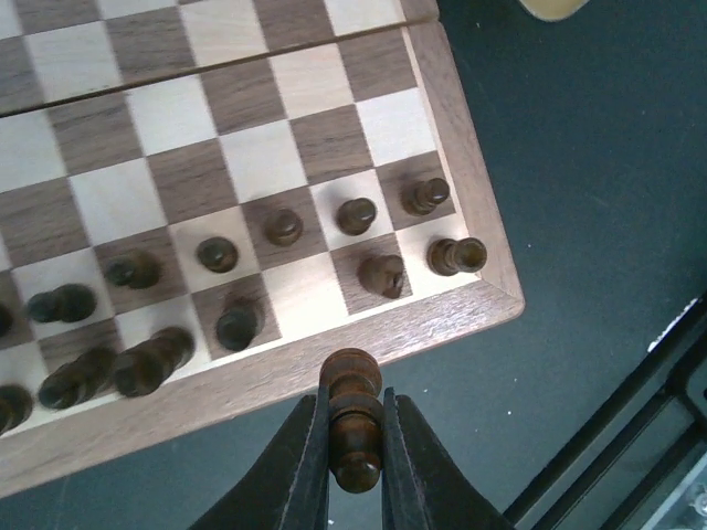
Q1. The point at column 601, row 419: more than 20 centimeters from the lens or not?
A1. Yes

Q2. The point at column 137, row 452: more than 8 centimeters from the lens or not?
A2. Yes

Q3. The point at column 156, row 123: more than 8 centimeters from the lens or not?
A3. Yes

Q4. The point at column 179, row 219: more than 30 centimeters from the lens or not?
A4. No

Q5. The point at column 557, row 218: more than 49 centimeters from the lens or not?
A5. No

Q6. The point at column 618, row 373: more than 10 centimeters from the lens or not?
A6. Yes

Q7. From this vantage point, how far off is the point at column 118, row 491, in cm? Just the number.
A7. 19.7

